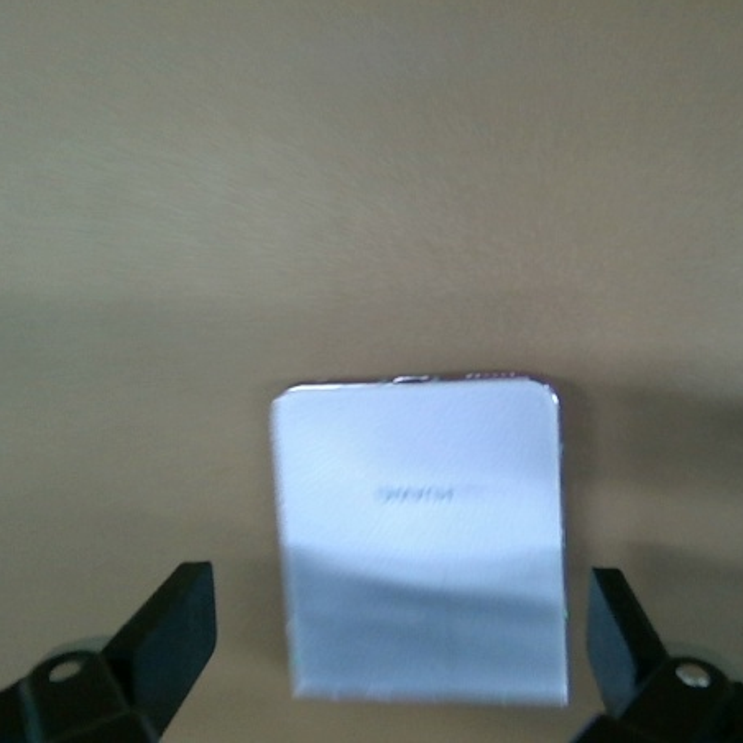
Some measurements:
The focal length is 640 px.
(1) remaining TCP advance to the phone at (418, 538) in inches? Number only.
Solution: 0.2
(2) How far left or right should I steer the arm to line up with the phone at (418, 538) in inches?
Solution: right 0.1
